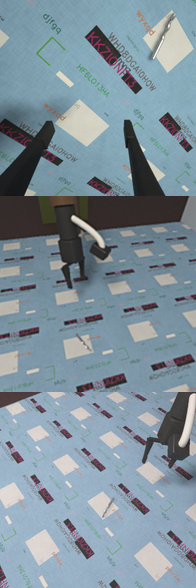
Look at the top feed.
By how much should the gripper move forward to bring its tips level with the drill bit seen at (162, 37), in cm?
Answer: 12.4 cm
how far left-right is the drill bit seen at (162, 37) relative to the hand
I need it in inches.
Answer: 3.9 in to the right
